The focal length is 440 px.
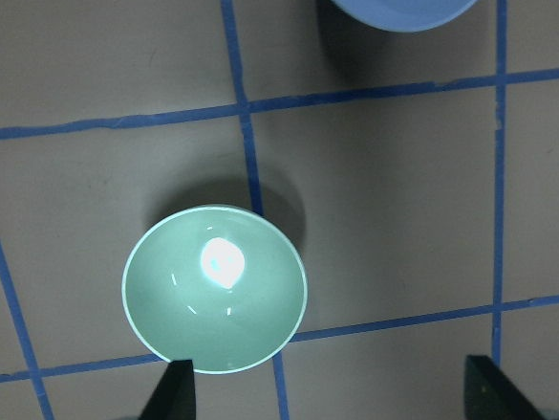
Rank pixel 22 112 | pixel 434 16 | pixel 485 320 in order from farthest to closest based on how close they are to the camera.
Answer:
pixel 485 320
pixel 22 112
pixel 434 16

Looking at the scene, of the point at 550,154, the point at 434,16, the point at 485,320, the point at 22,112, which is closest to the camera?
the point at 434,16

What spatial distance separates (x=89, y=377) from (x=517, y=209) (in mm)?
474

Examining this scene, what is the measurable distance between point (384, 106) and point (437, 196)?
106 millimetres

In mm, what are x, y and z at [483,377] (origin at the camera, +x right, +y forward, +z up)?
(60, 129, -49)

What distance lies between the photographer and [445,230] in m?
0.447

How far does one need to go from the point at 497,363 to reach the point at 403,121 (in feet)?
0.977

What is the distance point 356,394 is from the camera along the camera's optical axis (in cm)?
49.1

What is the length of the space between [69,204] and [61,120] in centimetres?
7.7

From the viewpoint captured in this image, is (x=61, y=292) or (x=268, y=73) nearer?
(x=268, y=73)

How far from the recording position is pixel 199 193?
0.423 metres

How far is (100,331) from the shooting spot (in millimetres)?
452

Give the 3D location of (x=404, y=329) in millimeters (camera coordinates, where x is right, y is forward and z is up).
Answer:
(135, 474, -129)

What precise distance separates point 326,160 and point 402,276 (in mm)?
149

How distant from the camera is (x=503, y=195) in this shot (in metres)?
0.441

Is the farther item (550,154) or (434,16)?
(550,154)

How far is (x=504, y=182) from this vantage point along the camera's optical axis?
17.22 inches

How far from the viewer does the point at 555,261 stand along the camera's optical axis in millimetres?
465

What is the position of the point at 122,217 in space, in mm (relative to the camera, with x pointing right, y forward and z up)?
(-148, 424, -7)

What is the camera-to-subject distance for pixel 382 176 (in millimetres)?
429

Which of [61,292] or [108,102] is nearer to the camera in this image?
[108,102]

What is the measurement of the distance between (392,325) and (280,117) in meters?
0.249

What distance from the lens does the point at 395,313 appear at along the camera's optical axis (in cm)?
46.9
